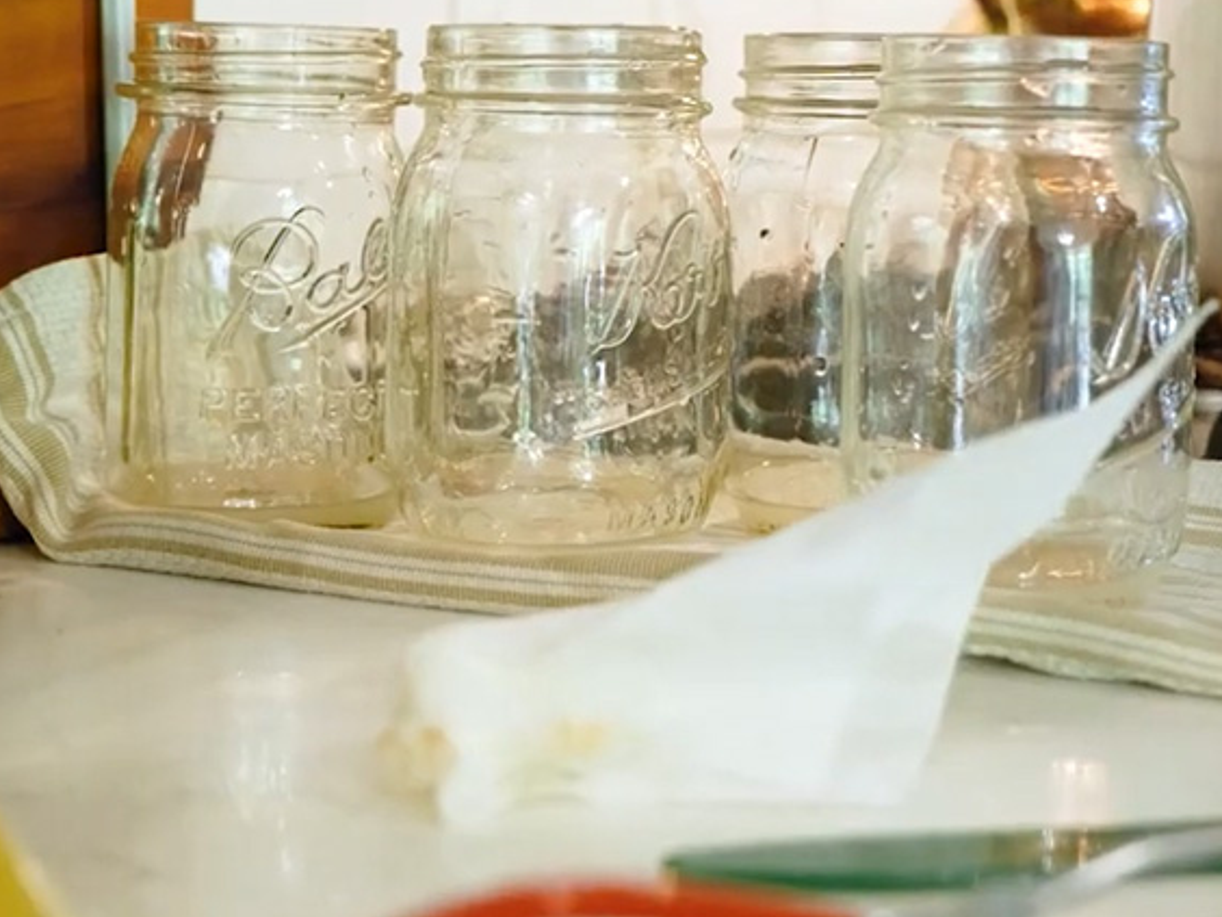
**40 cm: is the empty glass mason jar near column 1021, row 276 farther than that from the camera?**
yep

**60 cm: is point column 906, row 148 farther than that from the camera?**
yep

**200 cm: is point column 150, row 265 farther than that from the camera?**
nope

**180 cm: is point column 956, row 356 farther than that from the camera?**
nope

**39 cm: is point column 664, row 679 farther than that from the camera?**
yep

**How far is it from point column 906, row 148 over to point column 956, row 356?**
Just about 0.050 m.

